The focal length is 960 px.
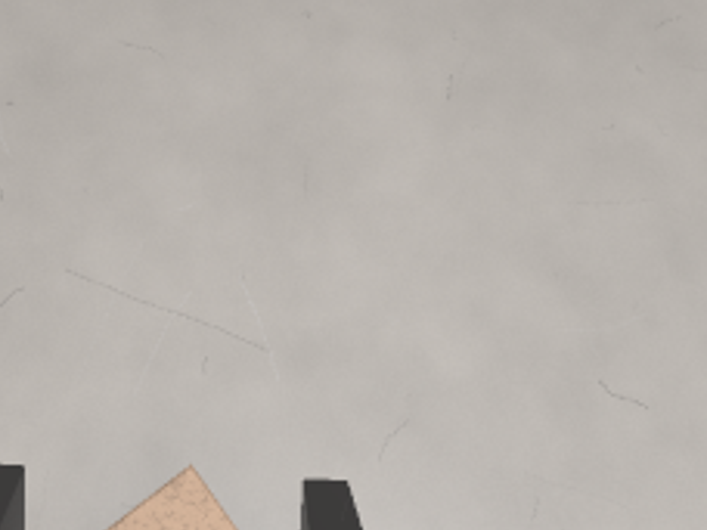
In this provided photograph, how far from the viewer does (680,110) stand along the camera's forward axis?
1.067ft

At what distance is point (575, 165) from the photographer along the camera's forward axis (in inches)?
12.36

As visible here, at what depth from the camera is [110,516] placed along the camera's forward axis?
0.862ft

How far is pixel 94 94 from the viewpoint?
29.6cm

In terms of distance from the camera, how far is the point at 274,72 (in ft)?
1.009

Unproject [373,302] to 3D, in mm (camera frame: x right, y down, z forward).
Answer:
(5, 11, 291)

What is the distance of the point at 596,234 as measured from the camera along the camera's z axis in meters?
0.308

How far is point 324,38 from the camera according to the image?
314 millimetres

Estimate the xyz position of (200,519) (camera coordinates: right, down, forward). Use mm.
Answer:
(-38, 61, 237)

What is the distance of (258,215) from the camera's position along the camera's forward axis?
293mm

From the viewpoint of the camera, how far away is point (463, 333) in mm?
293
